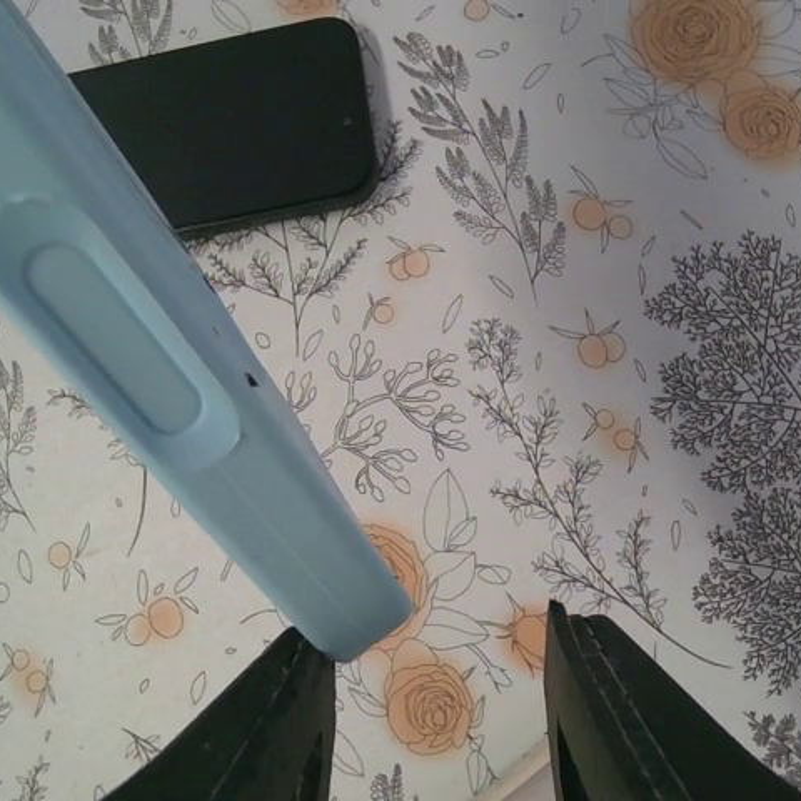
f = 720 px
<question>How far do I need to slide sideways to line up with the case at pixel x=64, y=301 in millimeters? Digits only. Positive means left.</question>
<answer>+32</answer>
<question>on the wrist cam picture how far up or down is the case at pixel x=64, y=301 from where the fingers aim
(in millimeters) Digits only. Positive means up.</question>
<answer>+55</answer>
